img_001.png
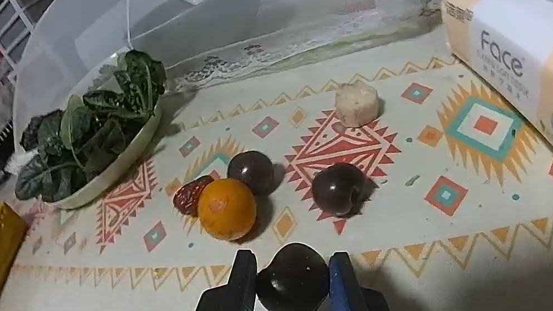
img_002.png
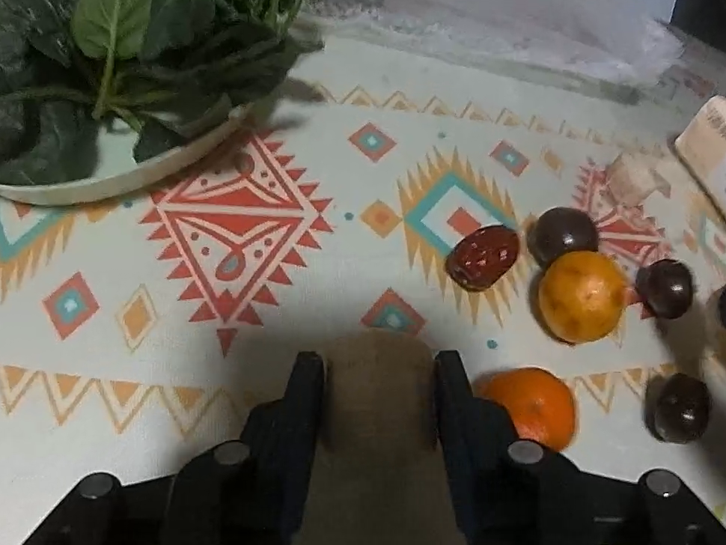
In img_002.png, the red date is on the right.
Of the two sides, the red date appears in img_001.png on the left.
